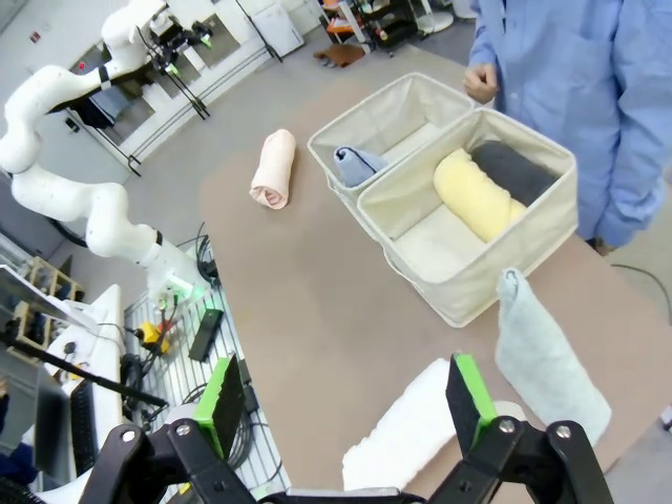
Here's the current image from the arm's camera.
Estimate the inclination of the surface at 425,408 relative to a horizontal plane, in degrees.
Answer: around 3°
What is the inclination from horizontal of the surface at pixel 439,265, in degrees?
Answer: around 2°
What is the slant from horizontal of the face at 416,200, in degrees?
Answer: around 89°
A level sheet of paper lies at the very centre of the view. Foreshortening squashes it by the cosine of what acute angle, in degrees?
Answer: around 43°
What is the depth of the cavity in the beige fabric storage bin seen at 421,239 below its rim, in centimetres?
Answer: around 14 centimetres
